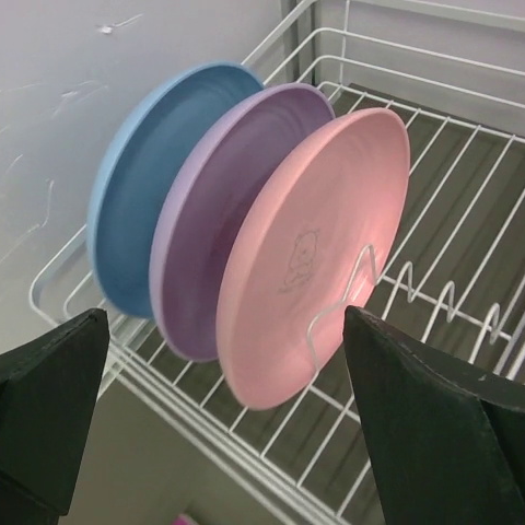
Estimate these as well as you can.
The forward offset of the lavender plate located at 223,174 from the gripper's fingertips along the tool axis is 0.124 m.
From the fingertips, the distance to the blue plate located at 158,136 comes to 0.179 m.
